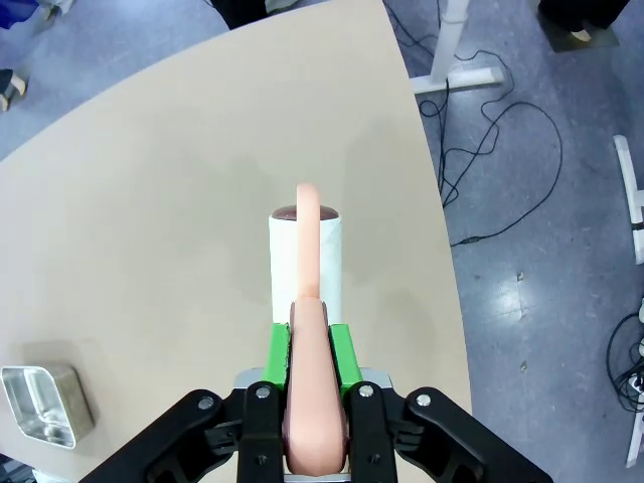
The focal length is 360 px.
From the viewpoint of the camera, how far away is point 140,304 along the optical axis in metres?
0.402

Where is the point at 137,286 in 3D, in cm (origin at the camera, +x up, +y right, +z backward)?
(-4.6, -22.5, -40.2)

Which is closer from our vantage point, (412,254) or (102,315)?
(412,254)

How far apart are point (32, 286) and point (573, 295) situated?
1.431 m

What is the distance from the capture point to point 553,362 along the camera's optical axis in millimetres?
1046

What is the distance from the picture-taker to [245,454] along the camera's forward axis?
0.080 meters

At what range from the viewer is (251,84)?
36.4 centimetres

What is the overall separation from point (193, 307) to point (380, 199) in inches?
9.18

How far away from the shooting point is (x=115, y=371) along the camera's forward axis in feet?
1.366

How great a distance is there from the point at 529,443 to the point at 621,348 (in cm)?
49.1

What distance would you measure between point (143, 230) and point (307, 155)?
0.700 feet

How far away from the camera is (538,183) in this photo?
3.416ft

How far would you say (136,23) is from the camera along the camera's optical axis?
4.229 feet

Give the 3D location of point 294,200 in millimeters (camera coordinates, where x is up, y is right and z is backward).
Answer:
(47, -29, -363)

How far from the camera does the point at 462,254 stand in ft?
3.611

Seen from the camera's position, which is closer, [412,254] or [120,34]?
[412,254]

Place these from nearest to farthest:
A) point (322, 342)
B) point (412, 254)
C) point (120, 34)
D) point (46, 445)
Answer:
point (322, 342)
point (412, 254)
point (46, 445)
point (120, 34)

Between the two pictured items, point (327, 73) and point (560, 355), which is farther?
point (560, 355)

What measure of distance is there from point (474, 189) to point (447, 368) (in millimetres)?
879

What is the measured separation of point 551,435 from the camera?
1.047m

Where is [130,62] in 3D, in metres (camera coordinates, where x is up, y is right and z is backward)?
(0.811, -0.847, -1.300)

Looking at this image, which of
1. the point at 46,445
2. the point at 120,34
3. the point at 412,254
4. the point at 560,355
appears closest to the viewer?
the point at 412,254

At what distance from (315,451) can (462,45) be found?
1315 millimetres
